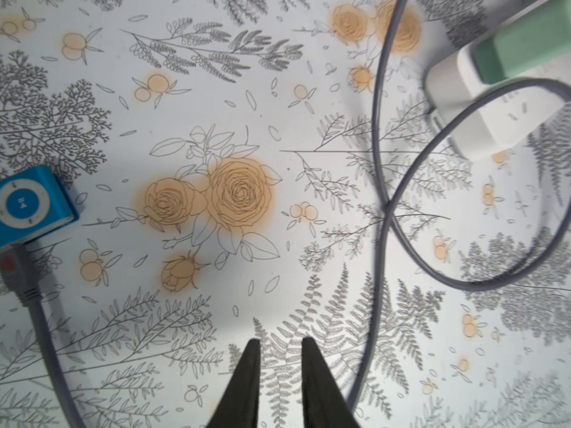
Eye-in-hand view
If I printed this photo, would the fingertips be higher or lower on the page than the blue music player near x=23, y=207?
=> Lower.
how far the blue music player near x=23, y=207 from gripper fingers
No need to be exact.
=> Around 136 mm.
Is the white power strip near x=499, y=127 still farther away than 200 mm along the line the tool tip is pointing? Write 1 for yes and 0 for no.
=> 0
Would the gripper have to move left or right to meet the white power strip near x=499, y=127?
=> Right.
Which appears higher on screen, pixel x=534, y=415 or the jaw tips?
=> The jaw tips.
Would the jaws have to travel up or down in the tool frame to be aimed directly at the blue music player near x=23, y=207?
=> Up.
